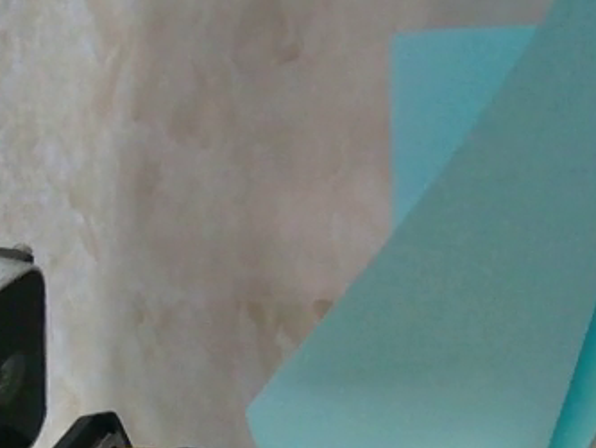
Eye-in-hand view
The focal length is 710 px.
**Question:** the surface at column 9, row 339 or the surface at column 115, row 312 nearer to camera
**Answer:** the surface at column 9, row 339

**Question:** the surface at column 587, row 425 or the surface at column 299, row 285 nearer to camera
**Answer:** the surface at column 587, row 425

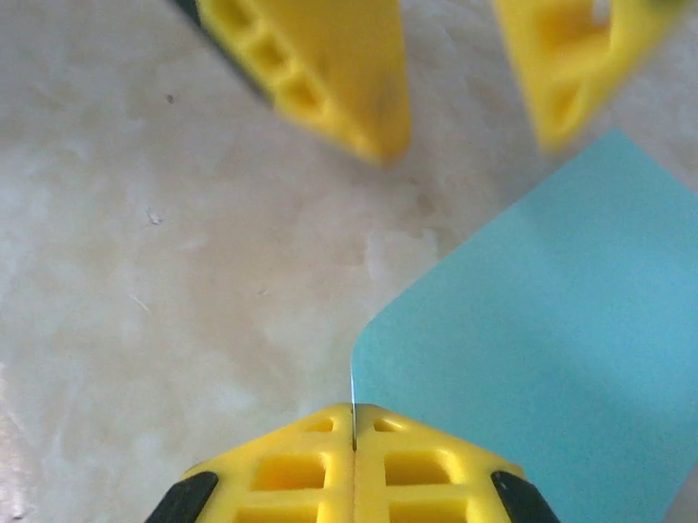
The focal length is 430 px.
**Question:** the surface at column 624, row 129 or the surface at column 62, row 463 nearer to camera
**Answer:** the surface at column 62, row 463

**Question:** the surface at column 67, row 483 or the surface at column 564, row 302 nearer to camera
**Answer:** the surface at column 67, row 483

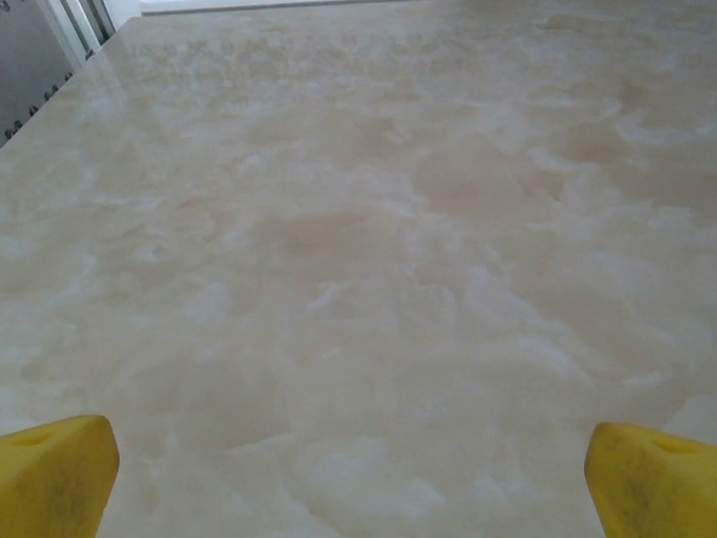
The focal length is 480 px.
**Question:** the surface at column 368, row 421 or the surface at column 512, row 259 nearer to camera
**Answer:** the surface at column 368, row 421

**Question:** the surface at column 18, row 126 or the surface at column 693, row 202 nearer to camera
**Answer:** the surface at column 693, row 202

